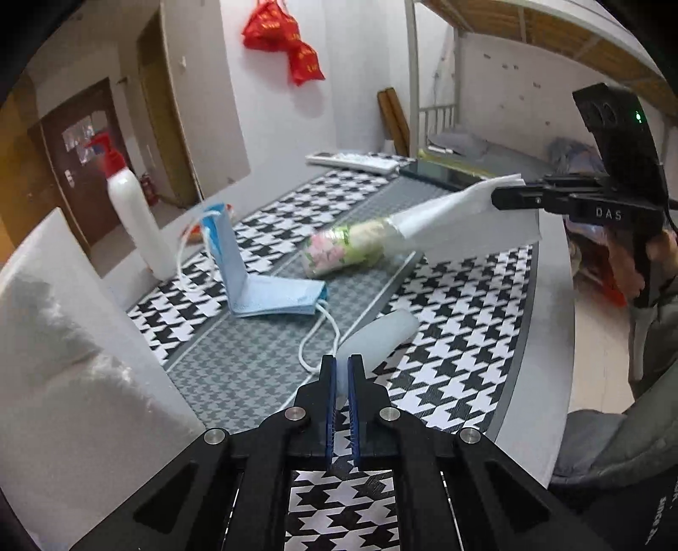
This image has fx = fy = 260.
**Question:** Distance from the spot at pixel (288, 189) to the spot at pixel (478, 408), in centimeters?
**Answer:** 40.4 centimeters

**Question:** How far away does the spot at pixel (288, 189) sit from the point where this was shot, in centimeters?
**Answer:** 40.5 centimeters

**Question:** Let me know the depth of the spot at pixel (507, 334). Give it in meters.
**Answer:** 0.184 meters

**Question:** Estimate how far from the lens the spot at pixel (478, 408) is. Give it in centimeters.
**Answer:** 14.7 centimeters

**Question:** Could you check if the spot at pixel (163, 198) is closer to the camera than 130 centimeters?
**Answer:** Nope

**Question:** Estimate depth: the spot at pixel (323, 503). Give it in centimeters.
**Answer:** 11.7 centimeters

